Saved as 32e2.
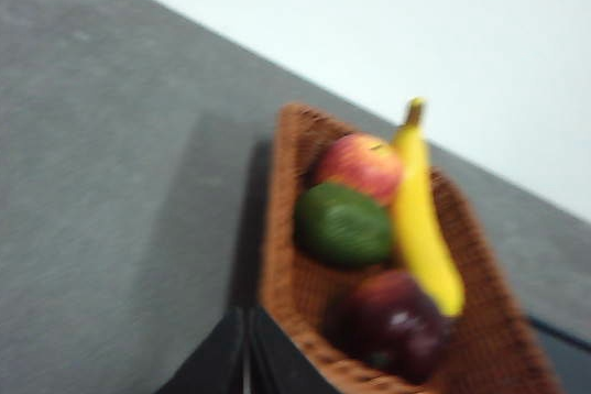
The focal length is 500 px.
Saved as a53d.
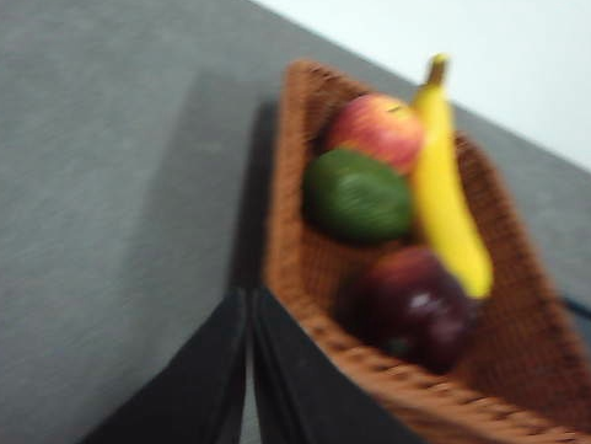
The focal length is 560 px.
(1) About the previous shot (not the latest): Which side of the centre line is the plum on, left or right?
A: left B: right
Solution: B
